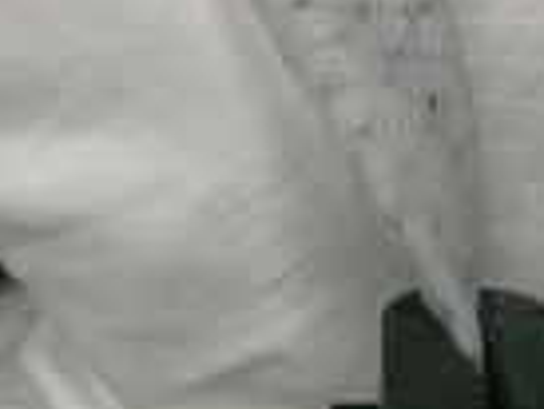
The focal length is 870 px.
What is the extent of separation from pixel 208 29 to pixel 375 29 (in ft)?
0.08

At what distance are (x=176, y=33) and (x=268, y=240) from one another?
0.03 meters

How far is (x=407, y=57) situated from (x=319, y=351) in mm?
46

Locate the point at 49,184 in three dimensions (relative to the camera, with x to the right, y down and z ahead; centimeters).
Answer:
(-3.2, -0.2, 13.5)

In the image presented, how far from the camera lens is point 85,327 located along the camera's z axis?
14.3 cm

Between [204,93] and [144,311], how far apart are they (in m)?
0.04

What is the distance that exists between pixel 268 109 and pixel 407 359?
0.155 feet

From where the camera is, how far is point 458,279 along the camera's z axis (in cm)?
10.2

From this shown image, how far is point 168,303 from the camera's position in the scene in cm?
13.3

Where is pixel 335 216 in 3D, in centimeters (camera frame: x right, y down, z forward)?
(0.9, 0.2, 12.5)

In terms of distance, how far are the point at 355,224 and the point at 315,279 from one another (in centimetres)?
1.0

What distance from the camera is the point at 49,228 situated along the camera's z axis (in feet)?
0.45

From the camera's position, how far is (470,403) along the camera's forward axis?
0.262 feet

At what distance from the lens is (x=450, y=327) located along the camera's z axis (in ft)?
0.32

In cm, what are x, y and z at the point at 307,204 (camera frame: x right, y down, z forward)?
(0.5, 0.0, 12.5)

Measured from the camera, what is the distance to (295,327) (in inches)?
5.10

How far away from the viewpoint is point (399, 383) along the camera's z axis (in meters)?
0.08

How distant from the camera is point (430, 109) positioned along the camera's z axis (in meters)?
0.11
